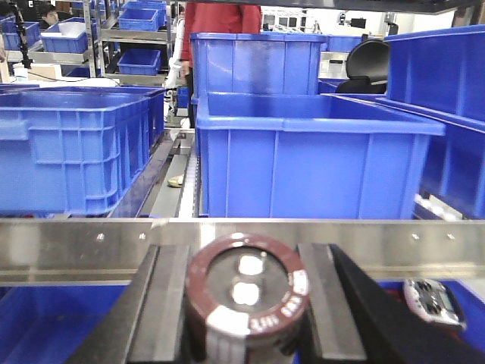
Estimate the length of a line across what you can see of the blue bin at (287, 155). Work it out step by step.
True size ~ 33.5 cm
Endpoints: (201, 154), (424, 159)
Apparent size = sqrt((424 - 201)**2 + (159 - 154)**2) = 223 px
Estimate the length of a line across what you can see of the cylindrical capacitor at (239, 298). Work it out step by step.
True size ~ 2.7 cm
Endpoints: (188, 298), (308, 298)
Apparent size = 308 - 188 = 120 px
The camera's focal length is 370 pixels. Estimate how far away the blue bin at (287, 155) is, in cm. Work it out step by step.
Depth = focal length * true size / apparent size = 370 * 33.5 / 223 = 55.6 cm
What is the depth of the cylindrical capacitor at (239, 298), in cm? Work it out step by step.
Depth = focal length * true size / apparent size = 370 * 2.7 / 120 = 8.3 cm
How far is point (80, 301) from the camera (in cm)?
99.0
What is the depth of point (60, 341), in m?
0.933
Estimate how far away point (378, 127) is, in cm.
52.8
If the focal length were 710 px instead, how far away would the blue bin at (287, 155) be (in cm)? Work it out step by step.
Depth = focal length * true size / apparent size = 710 * 33.5 / 223 = 106.7 cm
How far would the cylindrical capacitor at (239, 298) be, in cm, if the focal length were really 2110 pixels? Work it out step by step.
Depth = focal length * true size / apparent size = 2110 * 2.7 / 120 = 47.5 cm
